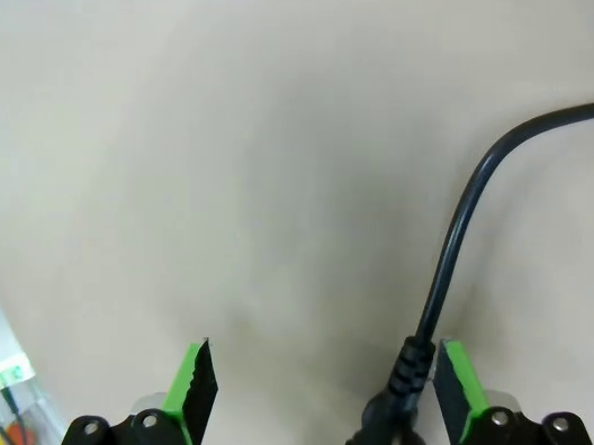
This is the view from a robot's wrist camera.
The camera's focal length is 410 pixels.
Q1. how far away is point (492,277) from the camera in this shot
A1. It's 156mm away.

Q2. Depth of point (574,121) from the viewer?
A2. Somewhere near 139mm.

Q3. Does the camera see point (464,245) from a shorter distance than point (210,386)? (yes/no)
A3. no

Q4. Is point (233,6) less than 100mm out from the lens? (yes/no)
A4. no

